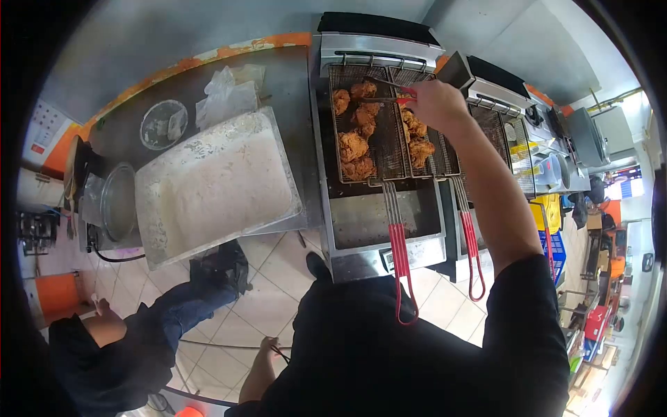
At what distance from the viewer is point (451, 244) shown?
0.67 metres

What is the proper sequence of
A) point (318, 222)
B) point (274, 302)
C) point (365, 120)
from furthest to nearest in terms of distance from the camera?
point (274, 302) > point (318, 222) > point (365, 120)

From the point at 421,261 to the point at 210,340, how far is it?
183.7 centimetres

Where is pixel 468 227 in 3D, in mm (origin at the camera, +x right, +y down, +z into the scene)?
(277, 24, 419)

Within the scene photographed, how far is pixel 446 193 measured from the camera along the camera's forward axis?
0.67 metres

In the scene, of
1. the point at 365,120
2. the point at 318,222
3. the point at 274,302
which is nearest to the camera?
the point at 365,120

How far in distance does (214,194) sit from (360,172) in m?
0.48

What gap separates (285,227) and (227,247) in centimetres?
92.7

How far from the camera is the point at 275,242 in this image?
1.42 meters

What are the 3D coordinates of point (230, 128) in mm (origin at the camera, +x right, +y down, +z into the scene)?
(-335, -261, 524)

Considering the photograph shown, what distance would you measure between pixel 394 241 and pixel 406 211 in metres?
0.38

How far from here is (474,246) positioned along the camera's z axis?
41.0 centimetres

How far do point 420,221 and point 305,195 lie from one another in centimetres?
41.0

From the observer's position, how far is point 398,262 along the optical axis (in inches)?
15.37

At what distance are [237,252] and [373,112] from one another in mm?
1257

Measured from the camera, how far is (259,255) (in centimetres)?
139.8

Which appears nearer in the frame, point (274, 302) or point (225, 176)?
point (225, 176)

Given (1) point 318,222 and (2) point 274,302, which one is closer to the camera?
(1) point 318,222

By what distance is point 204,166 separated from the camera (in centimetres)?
60.6

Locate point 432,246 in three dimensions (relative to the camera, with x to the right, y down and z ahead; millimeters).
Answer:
(294, 97, 669)

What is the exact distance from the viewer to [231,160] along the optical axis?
24.80 inches

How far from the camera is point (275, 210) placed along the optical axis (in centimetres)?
63.4
